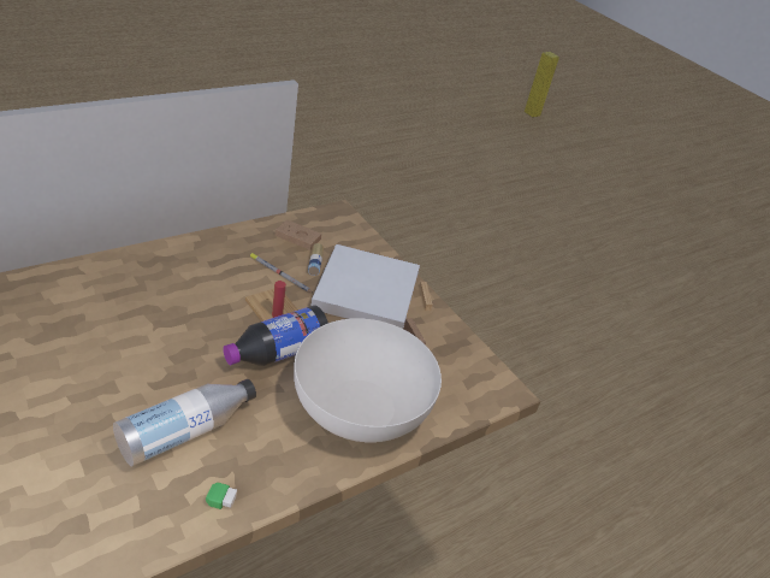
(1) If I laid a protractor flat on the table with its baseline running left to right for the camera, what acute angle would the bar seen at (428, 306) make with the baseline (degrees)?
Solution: 83 degrees.
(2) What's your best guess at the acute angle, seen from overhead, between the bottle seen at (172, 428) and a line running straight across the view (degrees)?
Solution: 39 degrees.
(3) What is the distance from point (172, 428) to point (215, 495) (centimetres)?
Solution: 10.3 centimetres.
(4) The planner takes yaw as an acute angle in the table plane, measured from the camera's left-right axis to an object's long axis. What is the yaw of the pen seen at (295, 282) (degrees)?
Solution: 36 degrees.
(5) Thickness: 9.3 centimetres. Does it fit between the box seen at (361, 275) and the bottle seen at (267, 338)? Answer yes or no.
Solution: No.
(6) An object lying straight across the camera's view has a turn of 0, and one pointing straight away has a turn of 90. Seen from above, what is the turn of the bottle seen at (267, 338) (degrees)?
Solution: 35 degrees.
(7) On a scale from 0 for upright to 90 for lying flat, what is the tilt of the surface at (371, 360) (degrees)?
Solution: 50 degrees.
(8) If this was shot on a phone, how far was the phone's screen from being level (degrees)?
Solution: 51 degrees.
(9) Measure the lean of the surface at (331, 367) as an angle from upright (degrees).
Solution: 53 degrees.
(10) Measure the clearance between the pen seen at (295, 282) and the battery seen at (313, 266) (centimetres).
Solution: 3.1 centimetres.
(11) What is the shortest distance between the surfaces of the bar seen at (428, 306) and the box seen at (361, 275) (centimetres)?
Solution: 0.9 centimetres.
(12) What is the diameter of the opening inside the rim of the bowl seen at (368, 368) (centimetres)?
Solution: 20.5 centimetres.
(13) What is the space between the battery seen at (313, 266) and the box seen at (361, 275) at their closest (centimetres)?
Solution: 1.0 centimetres.
